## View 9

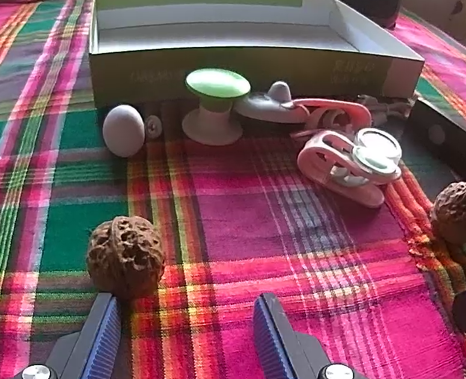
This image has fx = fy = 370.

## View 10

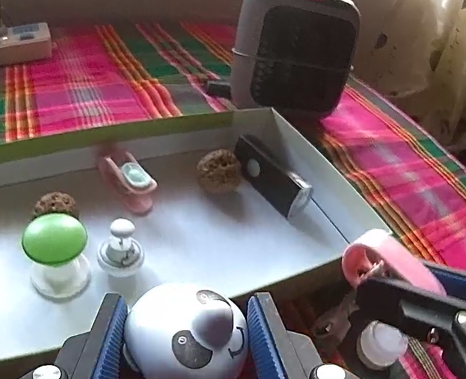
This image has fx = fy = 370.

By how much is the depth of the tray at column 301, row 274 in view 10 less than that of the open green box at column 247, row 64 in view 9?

0.033m.

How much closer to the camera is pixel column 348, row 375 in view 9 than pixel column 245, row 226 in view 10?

0.169m.

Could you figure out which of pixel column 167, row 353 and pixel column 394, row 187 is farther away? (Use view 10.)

Pixel column 394, row 187.

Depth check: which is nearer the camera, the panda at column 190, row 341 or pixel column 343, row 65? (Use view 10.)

The panda at column 190, row 341.

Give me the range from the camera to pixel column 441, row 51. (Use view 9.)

0.404m.

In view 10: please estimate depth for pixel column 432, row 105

0.794m.

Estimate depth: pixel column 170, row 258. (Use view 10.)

0.211m.

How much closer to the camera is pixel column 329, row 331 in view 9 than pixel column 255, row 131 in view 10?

0.184m.

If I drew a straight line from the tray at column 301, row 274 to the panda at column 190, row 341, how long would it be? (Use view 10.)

0.093m.

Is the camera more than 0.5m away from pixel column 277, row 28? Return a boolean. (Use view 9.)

False

